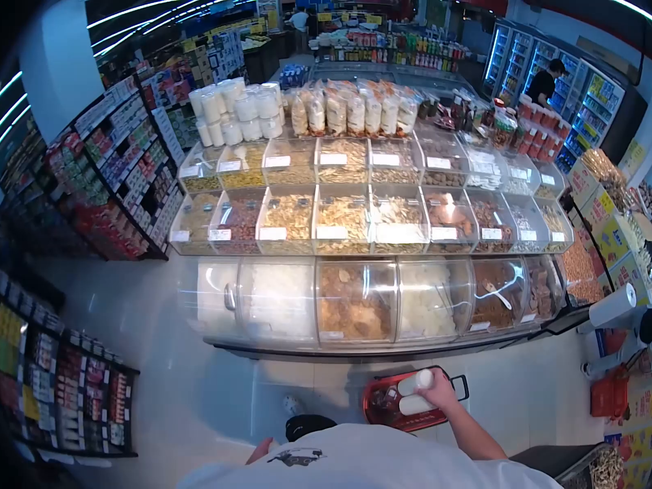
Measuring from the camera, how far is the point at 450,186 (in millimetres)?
897

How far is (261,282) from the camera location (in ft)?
3.42

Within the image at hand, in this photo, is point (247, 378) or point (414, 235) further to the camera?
point (247, 378)

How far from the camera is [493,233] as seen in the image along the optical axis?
2.509ft

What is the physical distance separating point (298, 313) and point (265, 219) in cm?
40.6

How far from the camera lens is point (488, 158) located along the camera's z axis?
86.5cm

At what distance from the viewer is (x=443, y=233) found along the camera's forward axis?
0.78 meters

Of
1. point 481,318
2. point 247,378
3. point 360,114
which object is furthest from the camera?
point 247,378

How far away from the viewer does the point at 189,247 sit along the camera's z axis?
0.88m

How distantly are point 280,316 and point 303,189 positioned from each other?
1.697ft

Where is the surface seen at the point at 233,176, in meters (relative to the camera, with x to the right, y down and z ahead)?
(-0.364, -0.265, 0.909)

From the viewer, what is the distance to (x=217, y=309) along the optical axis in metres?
1.02

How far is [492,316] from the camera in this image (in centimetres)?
93.1

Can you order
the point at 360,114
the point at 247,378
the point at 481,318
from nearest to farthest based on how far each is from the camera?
the point at 360,114 < the point at 481,318 < the point at 247,378

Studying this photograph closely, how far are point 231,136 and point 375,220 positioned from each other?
0.67 meters

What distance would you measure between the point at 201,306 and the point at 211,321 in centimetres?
10.8

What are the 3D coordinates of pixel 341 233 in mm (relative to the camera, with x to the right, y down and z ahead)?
(52, -37, 822)

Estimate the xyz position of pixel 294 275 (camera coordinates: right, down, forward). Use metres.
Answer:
(-0.131, 0.128, 1.046)

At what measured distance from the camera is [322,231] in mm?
823

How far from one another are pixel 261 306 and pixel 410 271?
648 mm

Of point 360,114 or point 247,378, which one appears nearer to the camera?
point 360,114

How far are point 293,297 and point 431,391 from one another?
64.7cm

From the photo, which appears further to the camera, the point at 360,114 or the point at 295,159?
the point at 295,159
